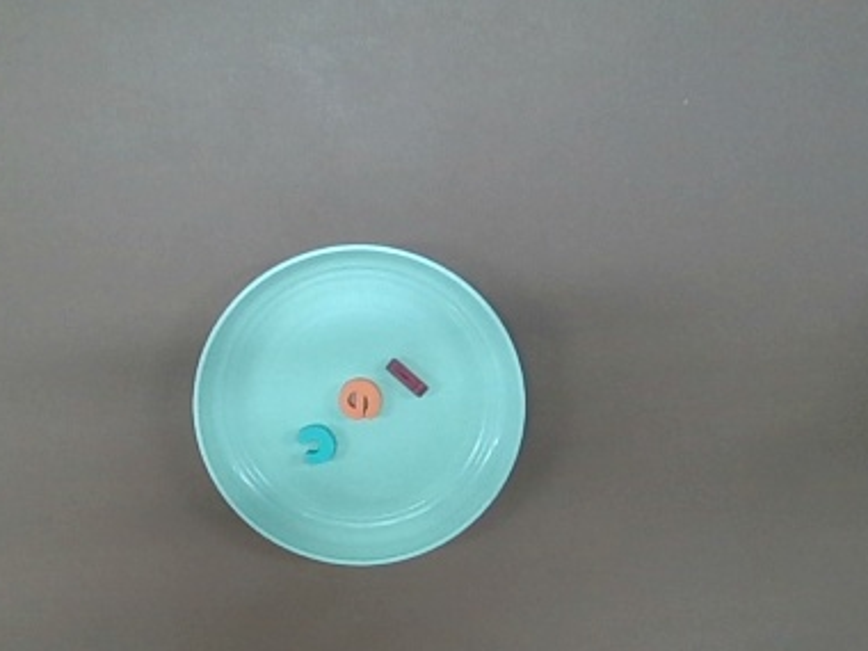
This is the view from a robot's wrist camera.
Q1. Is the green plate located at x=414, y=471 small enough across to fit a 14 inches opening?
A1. yep

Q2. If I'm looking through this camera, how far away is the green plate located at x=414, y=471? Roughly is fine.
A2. 56 centimeters

